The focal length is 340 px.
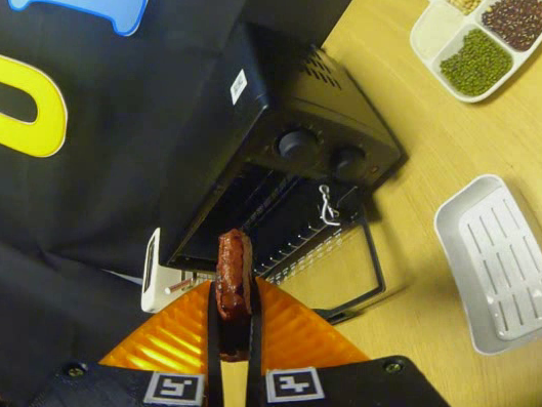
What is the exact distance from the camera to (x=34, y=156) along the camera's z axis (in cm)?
64.6

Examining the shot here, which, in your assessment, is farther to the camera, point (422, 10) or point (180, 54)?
point (180, 54)

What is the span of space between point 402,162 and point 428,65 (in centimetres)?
13.4

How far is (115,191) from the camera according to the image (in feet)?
2.528

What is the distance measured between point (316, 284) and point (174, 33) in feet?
1.714

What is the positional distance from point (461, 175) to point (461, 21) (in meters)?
0.193

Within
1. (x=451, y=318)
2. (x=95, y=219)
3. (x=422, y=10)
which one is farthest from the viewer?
(x=95, y=219)

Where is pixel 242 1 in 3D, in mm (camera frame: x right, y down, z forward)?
(-38, -379, 452)

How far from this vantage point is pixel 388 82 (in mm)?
397

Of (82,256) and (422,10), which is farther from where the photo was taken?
(82,256)

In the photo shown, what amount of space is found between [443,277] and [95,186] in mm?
775

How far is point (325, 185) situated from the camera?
1.293 feet

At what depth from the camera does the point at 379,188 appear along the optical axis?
1.303ft

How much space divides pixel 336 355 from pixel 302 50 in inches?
16.70

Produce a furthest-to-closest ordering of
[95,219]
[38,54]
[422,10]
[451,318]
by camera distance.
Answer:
[95,219], [38,54], [422,10], [451,318]

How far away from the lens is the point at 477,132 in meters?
0.277

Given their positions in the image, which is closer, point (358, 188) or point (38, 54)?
point (358, 188)

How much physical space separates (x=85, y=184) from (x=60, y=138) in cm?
16.1

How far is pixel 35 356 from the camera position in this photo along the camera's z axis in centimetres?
100.3

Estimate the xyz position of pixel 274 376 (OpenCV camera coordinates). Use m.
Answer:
(0.003, 0.051, 0.073)

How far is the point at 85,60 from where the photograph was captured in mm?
496

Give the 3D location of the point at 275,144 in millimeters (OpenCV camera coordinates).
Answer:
(4, -63, 304)

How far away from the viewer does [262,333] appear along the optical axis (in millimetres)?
99
